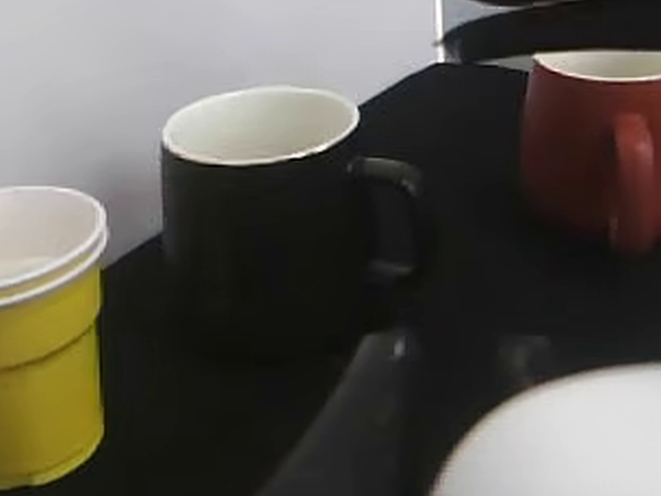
red mug position in the image: 616,139
